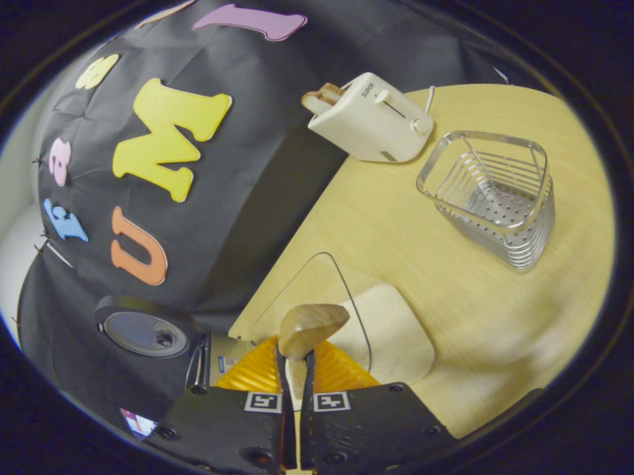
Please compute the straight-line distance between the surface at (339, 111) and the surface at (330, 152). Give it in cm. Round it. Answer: 26
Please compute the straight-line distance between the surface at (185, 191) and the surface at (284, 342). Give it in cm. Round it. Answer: 59
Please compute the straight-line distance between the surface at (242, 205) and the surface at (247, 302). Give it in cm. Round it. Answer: 48
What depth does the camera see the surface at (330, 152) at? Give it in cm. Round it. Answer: 54
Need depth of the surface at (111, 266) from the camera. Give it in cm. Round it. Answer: 62
